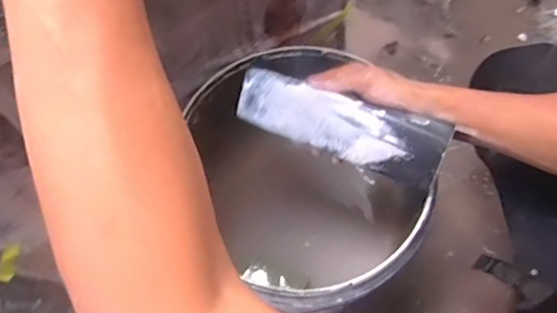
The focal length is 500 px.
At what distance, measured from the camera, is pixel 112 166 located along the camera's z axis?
21.9cm

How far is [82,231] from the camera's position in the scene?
22.2 cm

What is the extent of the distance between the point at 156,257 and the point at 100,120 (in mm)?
65

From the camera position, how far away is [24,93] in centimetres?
22.1

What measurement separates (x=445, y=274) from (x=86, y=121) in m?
0.76

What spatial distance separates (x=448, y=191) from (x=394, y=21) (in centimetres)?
40.1

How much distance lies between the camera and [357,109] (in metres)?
0.53

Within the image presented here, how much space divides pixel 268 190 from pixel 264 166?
0.04m

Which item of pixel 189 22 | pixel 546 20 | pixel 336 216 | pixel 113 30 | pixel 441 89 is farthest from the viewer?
pixel 546 20

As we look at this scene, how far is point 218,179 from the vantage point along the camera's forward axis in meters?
0.84

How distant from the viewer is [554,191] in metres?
0.59

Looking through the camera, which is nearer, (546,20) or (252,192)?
(252,192)

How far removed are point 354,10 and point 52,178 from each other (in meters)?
0.92

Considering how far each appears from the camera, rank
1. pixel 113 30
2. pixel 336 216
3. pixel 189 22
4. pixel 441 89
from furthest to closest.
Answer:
pixel 336 216
pixel 189 22
pixel 441 89
pixel 113 30

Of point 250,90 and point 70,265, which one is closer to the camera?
point 70,265

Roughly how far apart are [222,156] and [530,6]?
734 millimetres

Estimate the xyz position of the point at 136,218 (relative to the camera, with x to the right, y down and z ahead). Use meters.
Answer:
(-0.062, 0.027, 0.221)

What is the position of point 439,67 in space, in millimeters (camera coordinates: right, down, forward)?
(317, -175, 996)

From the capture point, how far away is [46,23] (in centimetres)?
21.4

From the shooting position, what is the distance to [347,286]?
514 mm

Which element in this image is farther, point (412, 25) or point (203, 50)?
point (412, 25)

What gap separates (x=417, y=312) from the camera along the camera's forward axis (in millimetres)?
833

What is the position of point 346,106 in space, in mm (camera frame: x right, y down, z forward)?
(71, -52, 526)
